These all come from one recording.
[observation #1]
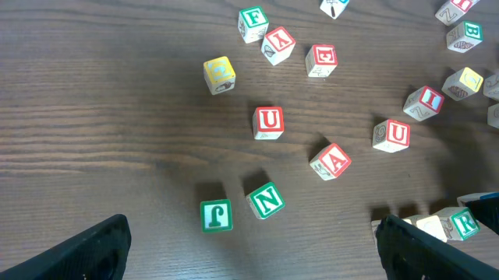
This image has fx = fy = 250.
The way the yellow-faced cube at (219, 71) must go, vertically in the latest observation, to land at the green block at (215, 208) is down.
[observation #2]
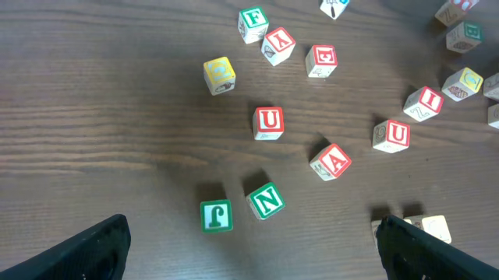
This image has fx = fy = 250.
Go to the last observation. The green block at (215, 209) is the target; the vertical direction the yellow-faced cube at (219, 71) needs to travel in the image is down.
